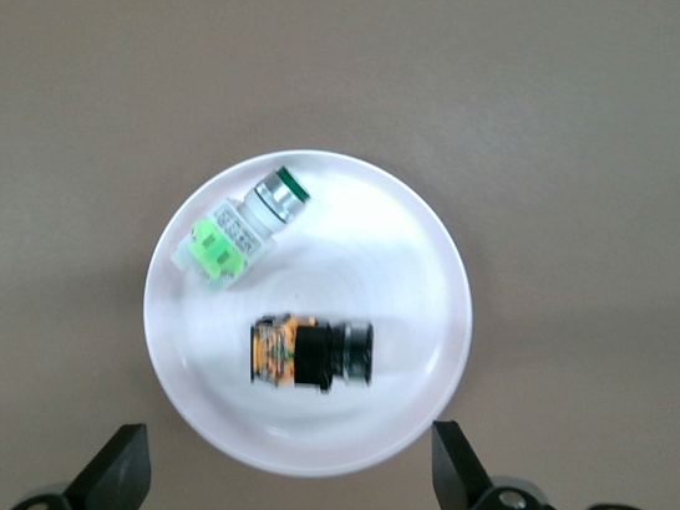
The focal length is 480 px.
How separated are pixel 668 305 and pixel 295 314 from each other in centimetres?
21.2

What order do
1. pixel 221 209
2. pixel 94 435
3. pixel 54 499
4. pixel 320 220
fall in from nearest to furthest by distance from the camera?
pixel 54 499
pixel 221 209
pixel 320 220
pixel 94 435

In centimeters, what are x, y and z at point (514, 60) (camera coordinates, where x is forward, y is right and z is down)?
(26.9, 9.7, -10.8)

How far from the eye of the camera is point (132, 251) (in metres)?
0.29

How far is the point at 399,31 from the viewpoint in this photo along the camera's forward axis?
271mm

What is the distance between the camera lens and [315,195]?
274 millimetres

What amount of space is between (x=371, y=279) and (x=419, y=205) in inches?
2.00

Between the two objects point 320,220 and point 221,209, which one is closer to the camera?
point 221,209

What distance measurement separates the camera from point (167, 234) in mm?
266

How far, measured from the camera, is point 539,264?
0.914 feet

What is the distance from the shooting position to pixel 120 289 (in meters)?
0.29

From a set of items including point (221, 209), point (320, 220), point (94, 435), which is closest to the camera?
point (221, 209)

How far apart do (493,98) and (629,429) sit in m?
0.21

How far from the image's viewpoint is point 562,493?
289 millimetres

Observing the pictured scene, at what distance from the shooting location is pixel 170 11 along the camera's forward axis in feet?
0.90

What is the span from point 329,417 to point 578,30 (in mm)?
261

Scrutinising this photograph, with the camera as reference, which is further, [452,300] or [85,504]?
[452,300]

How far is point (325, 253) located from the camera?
0.28 meters

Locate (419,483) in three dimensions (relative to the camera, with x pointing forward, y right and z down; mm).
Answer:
(293, 48, 139)

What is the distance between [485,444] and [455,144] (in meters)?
0.18

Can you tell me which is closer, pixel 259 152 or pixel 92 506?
pixel 92 506

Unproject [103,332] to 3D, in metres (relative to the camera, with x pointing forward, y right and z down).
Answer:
(0.294, -0.147, 0.049)

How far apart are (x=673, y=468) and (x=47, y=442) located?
0.38m
